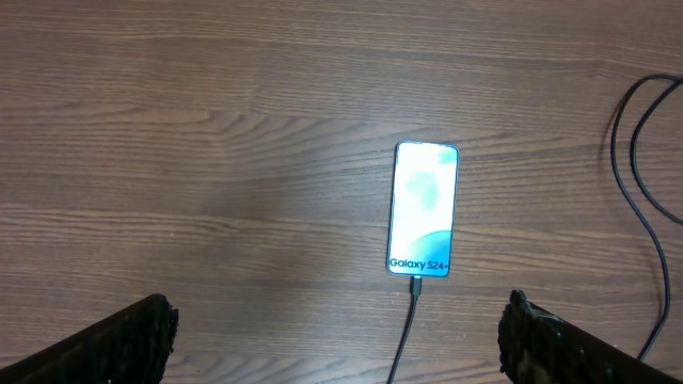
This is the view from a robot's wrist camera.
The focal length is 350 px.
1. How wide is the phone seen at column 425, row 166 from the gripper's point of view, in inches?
About 2.9 inches
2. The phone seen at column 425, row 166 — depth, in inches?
About 16.3 inches
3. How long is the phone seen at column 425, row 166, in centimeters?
About 15.8 centimeters
